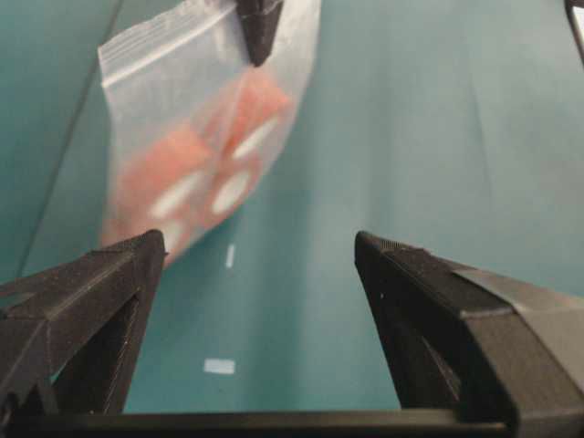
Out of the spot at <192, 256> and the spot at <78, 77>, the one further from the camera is the spot at <78, 77>.
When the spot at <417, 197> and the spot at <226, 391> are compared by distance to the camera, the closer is the spot at <226, 391>.
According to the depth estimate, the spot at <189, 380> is 34.0 cm from the camera.
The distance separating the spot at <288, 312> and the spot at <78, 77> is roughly 25.4 cm.
